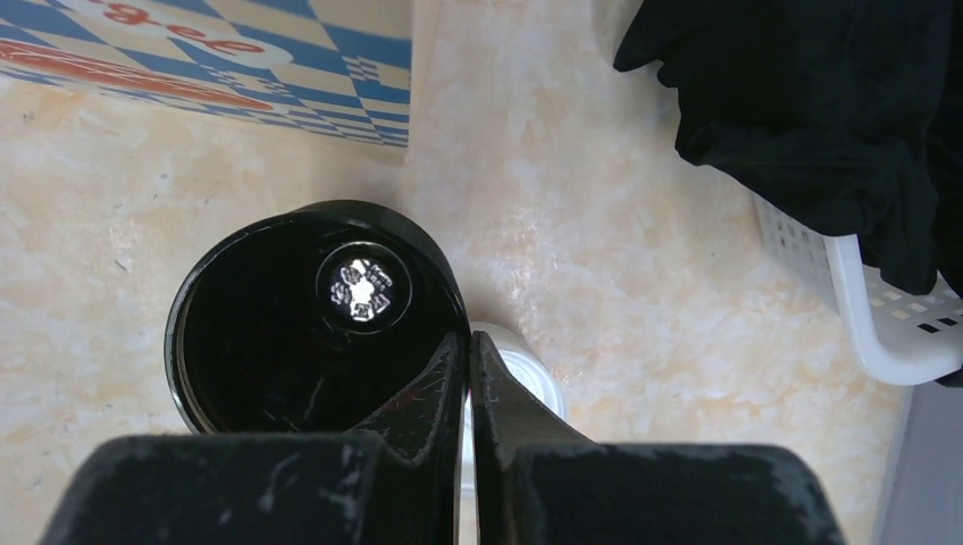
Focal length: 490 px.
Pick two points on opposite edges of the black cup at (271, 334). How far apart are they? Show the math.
Real span ≈ 8.6 cm
Opposite edges: (167, 367), (452, 279)
Apparent span = √((452 − 167)² + (367 − 279)²) = 298 px
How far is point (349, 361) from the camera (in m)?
0.203
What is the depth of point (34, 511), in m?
0.291
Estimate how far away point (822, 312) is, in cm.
34.1
